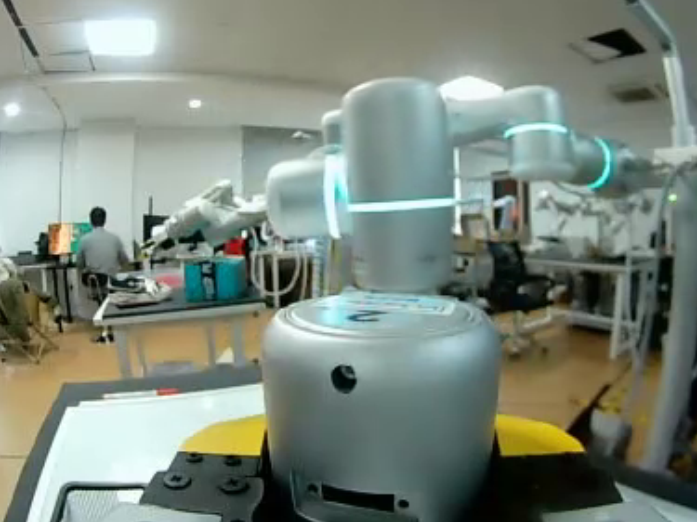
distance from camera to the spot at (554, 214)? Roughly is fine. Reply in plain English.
3.5 m from the camera.

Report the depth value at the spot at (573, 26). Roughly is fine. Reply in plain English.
Looks like 2.3 m.

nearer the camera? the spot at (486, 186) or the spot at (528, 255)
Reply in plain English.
Should be the spot at (528, 255).

